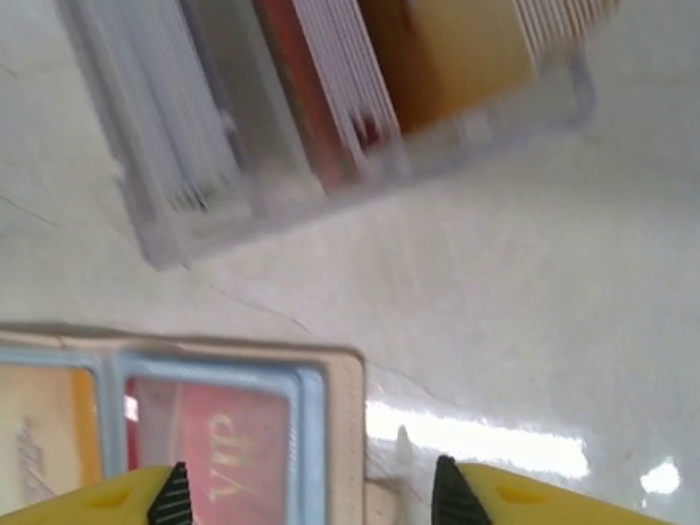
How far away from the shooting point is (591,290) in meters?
0.172

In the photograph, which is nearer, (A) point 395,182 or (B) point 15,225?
(A) point 395,182

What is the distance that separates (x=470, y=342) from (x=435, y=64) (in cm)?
9.1

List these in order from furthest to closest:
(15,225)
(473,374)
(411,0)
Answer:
(15,225), (473,374), (411,0)

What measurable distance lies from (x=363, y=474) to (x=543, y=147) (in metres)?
0.110

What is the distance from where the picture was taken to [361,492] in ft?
0.639

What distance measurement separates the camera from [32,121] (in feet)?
0.640

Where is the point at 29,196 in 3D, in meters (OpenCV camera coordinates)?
(-0.107, -0.022, 0.200)

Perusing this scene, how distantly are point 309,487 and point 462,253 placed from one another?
8.4 centimetres

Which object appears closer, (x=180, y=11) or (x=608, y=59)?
(x=180, y=11)

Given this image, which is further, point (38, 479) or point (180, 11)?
point (38, 479)

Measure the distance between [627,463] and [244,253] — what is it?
124 mm

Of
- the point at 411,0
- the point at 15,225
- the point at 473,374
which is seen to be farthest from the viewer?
the point at 15,225

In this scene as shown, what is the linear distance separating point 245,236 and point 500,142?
7.8cm

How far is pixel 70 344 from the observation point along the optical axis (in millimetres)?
207

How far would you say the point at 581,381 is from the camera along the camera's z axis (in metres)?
0.177

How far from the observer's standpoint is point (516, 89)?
100 mm

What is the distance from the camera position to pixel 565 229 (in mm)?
171

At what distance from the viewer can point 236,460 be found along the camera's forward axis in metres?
0.190

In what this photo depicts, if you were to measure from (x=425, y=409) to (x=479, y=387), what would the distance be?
0.68 inches

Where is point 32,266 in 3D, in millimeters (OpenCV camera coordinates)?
(-108, 1, 205)

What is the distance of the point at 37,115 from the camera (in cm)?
19.4

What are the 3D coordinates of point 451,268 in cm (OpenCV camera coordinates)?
(2.8, 0.2, 17.8)
